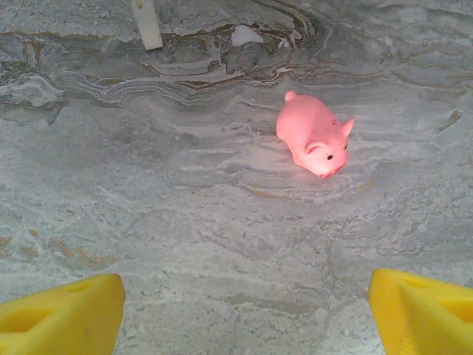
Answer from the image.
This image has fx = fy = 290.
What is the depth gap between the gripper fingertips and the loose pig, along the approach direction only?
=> The gripper's remaining advance to be level with the loose pig is 76 mm.
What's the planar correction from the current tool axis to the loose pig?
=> Aiming the tool tip at the loose pig without moving forward requires 34 mm to the right and 27 mm up.
